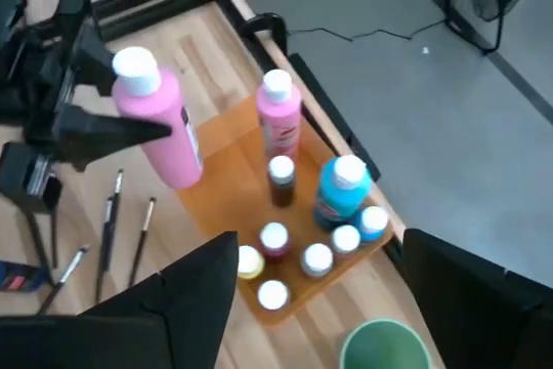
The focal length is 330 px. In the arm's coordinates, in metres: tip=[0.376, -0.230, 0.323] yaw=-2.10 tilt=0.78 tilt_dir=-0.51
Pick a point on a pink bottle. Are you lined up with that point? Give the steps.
Pink bottle: at (156, 103)
Going straight down, the gripper lands at: (308, 309)
Gap right in the picture ≈ -0.116 m
Gap up in the picture ≈ 0.125 m
Picture right, in the arm's axes = (cos(yaw), sin(yaw)) = (cos(-2.10), sin(-2.10)) = (-0.505, -0.863)
Picture up, in the arm's axes = (-sin(yaw), cos(yaw)) = (0.863, -0.505)
Move = gap right × picture right + gap up × picture up = -0.116 × (-0.505, -0.863) + 0.125 × (0.863, -0.505) = (0.166, 0.037) m
Target = tip + move = (0.376, -0.230) + (0.166, 0.037) = (0.542, -0.193) m
Distance to move = √(0.166² + 0.037²) = 0.170 m
Lined up (within 0.02 m)? 0.170 ≥ 0.02, so no
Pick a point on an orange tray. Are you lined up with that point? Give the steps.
Orange tray: at (221, 179)
Going straight down, the gripper lands at: (308, 309)
Gap right in the picture ≈ -0.120 m
Gap up in the picture ≈ 0.168 m
Picture right, in the arm's axes = (cos(yaw), sin(yaw)) = (cos(-2.10), sin(-2.10)) = (-0.505, -0.863)
Picture up, in the arm's axes = (-sin(yaw), cos(yaw)) = (0.863, -0.505)
Move = gap right × picture right + gap up × picture up = -0.120 × (-0.505, -0.863) + 0.168 × (0.863, -0.505) = (0.206, 0.019) m
Target = tip + move = (0.376, -0.230) + (0.206, 0.019) = (0.582, -0.211) m
Distance to move = √(0.206² + 0.019²) = 0.207 m
Lined up (within 0.02 m)? 0.207 ≥ 0.02, so no
